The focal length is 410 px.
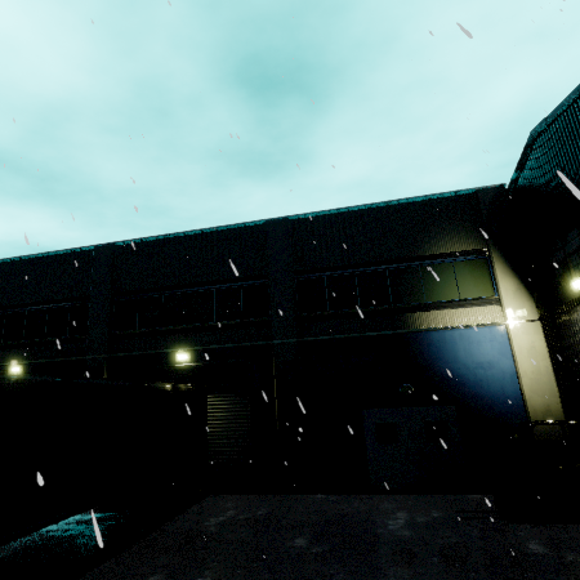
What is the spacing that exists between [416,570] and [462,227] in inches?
453

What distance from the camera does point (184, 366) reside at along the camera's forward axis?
16504mm

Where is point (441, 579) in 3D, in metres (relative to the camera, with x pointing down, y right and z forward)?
(4.87, 2.50, 7.44)

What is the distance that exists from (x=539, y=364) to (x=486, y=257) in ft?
12.8

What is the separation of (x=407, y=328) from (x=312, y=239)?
4909mm

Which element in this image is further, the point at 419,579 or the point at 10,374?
the point at 419,579

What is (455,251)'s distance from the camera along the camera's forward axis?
15550mm

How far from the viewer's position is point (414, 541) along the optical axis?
9315 millimetres

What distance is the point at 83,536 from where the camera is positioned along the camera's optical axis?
1014 centimetres

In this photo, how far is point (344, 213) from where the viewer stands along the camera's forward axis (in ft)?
54.5

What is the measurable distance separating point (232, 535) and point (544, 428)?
32.7 feet

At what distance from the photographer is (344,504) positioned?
41.5 feet

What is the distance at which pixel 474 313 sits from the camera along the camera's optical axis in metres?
14.9

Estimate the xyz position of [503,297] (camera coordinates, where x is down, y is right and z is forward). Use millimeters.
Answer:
(206, 7132, 14725)

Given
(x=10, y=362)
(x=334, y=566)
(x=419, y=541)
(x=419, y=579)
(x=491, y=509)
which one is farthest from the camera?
(x=10, y=362)

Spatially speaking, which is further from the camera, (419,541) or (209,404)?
(209,404)

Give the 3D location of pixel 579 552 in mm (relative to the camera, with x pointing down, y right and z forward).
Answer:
(4950, 5418, 8574)

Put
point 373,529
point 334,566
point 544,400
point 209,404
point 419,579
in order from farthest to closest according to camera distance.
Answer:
point 209,404 → point 544,400 → point 373,529 → point 334,566 → point 419,579

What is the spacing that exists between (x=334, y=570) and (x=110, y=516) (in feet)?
24.8

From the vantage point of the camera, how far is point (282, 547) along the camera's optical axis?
9142mm

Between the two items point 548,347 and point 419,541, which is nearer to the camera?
point 419,541

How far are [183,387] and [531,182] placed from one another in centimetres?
1318

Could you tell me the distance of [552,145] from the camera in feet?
41.0
